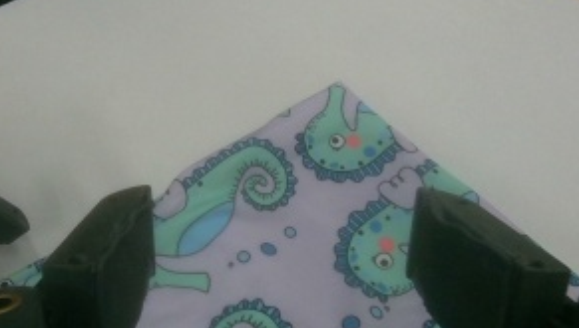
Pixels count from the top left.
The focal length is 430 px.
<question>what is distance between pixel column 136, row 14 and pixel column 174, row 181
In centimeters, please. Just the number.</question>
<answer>19.4</answer>
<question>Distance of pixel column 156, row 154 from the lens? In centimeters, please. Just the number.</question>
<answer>26.7</answer>
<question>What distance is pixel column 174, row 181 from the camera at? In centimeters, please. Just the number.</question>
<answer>23.3</answer>
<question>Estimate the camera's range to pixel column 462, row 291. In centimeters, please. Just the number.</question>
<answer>8.3</answer>
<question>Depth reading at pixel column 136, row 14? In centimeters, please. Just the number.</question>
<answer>35.6</answer>
